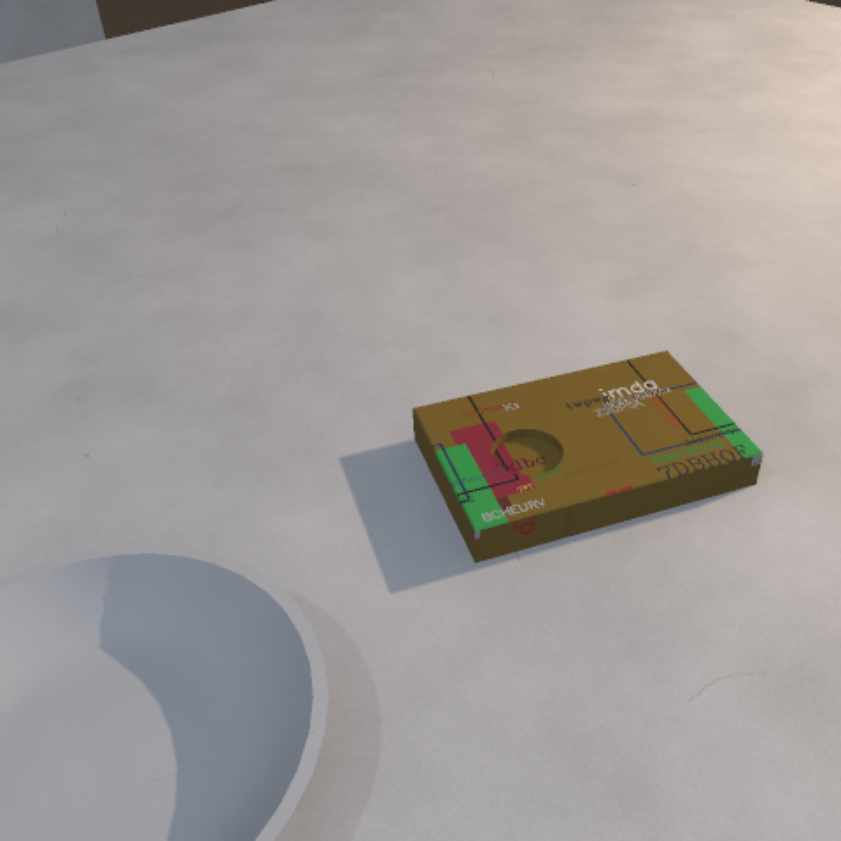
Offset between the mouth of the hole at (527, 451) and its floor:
0.3 centimeters
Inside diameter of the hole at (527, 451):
2.0 centimeters
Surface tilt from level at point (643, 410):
0 degrees
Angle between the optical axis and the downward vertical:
52 degrees
